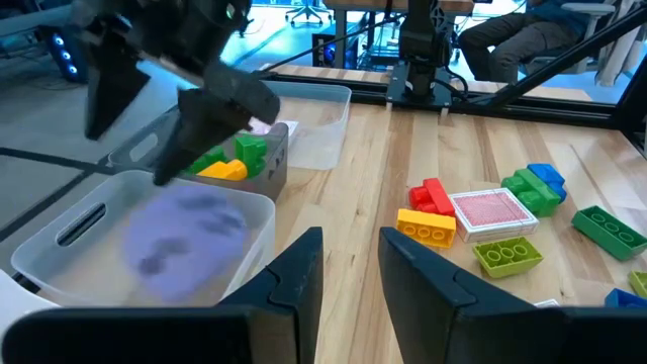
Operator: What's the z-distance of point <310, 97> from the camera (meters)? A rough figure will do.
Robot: Looks like 0.69 m.
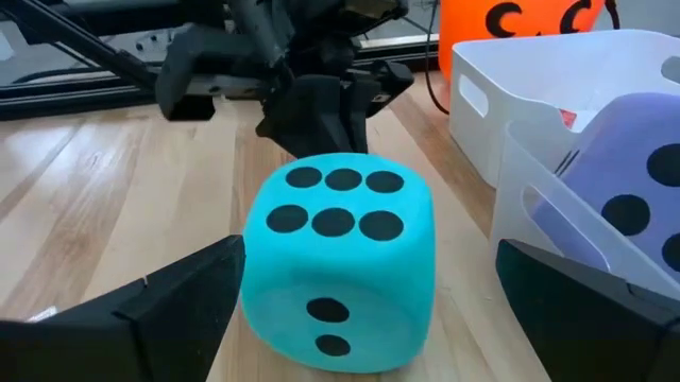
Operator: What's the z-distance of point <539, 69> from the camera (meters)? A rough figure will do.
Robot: Looks like 0.34 m.
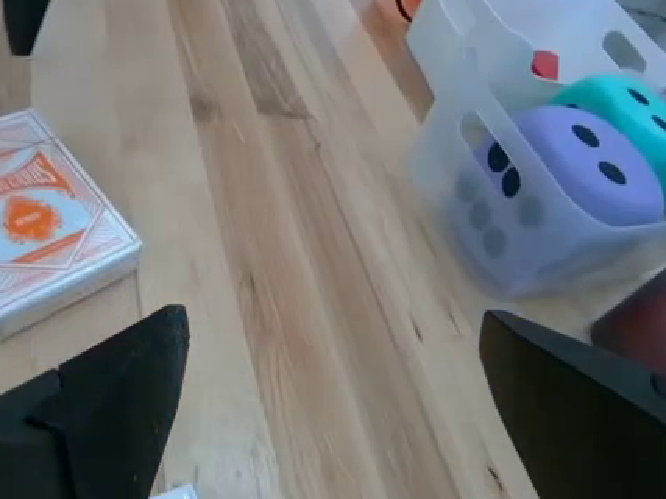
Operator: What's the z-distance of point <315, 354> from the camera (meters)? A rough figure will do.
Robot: Looks like 0.24 m.
